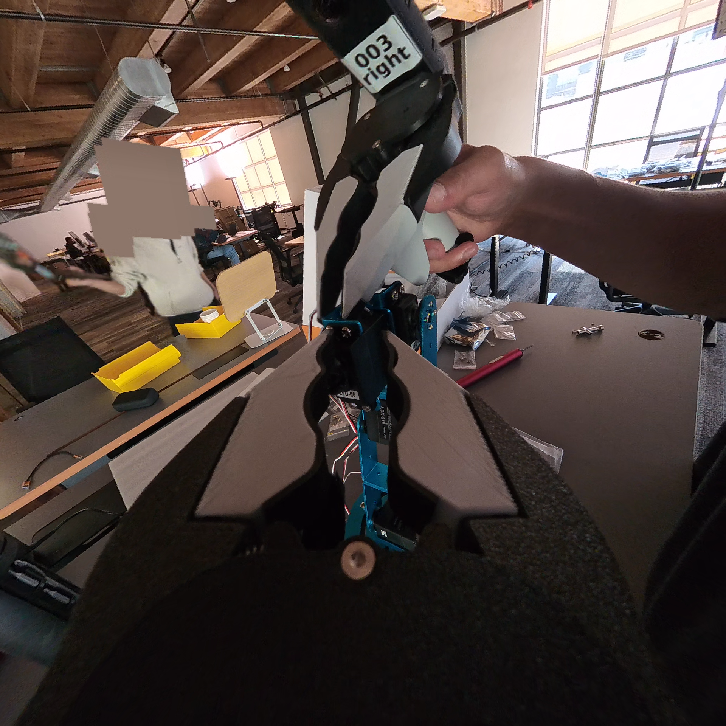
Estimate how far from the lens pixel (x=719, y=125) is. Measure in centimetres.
Around 387 cm
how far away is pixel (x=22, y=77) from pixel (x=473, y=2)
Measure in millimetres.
Around 5742 mm
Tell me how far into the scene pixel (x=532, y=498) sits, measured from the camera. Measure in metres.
Around 0.07 m
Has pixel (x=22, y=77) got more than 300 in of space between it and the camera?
No
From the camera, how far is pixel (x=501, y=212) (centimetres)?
Around 26 cm
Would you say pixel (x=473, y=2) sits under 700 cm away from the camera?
Yes
